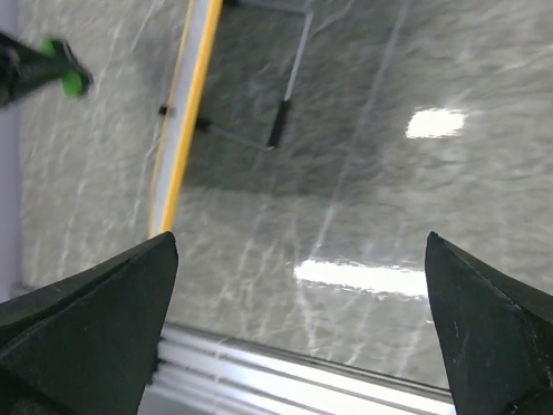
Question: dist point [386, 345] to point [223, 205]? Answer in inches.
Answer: 9.5 inches

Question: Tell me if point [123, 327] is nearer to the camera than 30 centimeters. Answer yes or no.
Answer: yes

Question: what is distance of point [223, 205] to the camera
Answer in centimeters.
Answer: 52.7 centimeters

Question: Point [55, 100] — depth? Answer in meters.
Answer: 0.729 meters

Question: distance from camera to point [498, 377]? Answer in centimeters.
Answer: 8.4 centimeters

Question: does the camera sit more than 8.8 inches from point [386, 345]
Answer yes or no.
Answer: yes

